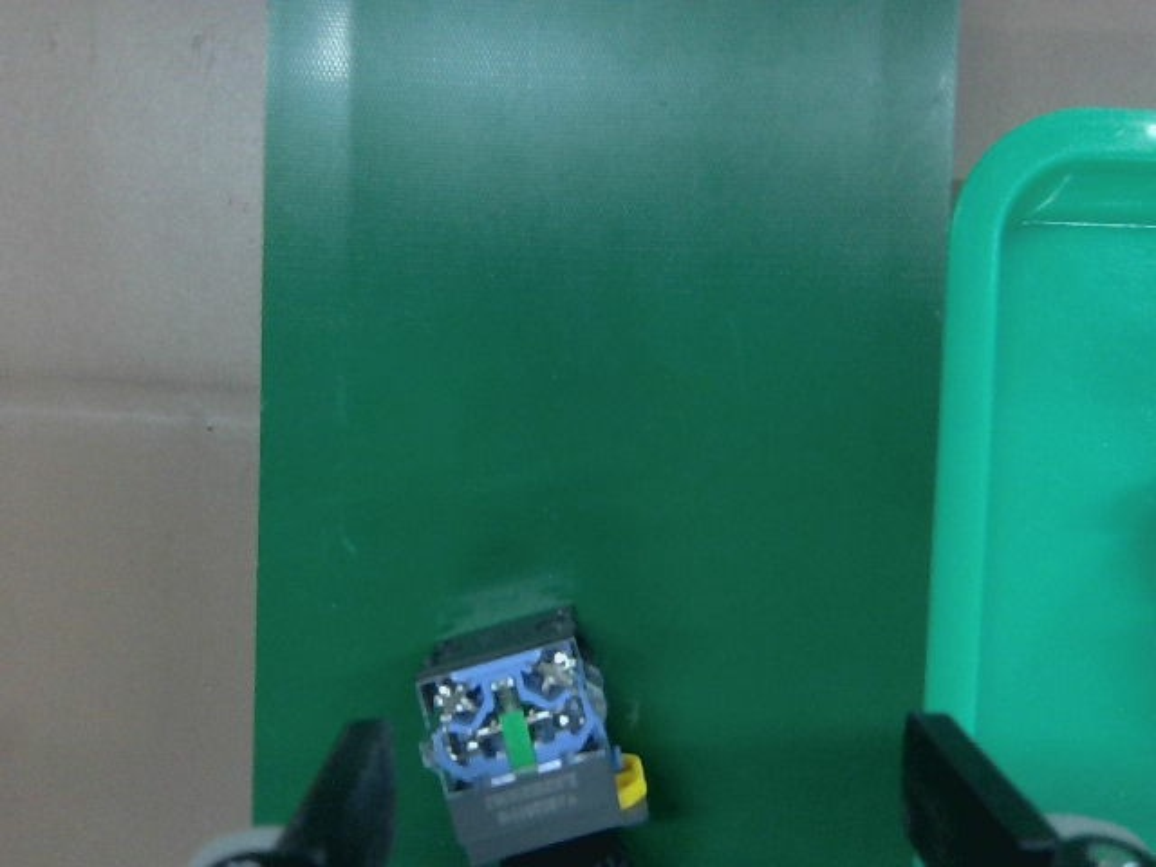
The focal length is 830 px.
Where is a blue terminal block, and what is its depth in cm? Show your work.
Pixel: (524, 757)
Endpoints: (426, 761), (605, 713)
Apparent size = sqrt((605 - 426)^2 + (761 - 713)^2) = 185 px
Real size ≈ 3.9 cm
Depth = focal length * real size / apparent size = 830 * 3.9 / 185 = 17.5 cm
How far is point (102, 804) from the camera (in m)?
0.26
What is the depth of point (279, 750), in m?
0.18
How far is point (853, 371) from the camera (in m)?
0.18
